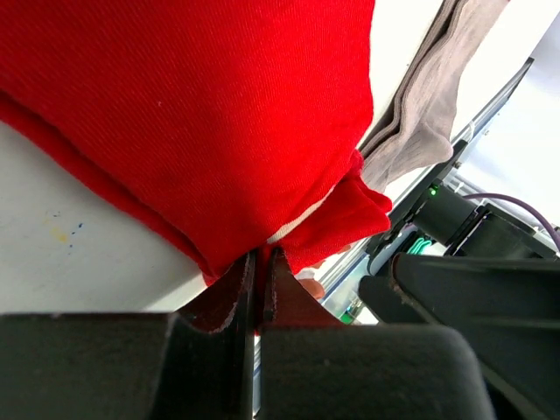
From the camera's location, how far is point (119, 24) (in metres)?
0.06

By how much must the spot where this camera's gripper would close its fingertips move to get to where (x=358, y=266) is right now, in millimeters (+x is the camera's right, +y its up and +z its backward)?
(109, -53, -295)

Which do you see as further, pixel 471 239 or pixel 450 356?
pixel 471 239

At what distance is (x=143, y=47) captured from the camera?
60mm

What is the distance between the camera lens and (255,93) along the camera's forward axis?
8.6cm

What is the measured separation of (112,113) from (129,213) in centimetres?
2.7

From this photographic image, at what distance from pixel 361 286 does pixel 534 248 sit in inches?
10.97

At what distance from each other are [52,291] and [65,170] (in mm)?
36

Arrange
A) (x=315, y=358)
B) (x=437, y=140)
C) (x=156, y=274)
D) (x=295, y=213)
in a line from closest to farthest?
(x=315, y=358) → (x=156, y=274) → (x=295, y=213) → (x=437, y=140)

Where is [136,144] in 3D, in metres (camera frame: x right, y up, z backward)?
(-0.030, 0.014, -0.071)

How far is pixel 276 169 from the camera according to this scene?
11.0cm

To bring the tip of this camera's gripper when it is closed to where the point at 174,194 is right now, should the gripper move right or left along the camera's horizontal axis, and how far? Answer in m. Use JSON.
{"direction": "left", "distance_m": 0.021}

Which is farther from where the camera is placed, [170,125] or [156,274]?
[156,274]

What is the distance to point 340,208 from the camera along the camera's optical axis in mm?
147

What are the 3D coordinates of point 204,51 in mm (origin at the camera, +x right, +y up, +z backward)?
(-15, 32, -69)

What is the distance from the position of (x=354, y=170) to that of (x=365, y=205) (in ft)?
0.06

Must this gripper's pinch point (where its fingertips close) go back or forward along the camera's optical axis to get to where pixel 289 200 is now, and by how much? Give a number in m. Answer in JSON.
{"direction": "back", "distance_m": 0.023}

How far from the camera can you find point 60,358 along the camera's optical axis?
0.102 feet

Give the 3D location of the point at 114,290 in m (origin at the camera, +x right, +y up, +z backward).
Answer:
(-0.049, -0.023, -0.101)

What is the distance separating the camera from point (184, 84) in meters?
0.07

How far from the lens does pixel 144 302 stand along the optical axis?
11.9 centimetres

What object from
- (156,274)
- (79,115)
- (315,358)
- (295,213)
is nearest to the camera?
(315,358)

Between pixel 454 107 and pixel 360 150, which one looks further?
pixel 454 107

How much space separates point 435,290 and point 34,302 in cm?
13.5

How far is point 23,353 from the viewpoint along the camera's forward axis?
3.1 cm

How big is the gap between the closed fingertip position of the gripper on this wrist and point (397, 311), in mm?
87

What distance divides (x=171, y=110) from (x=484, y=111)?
51.3cm
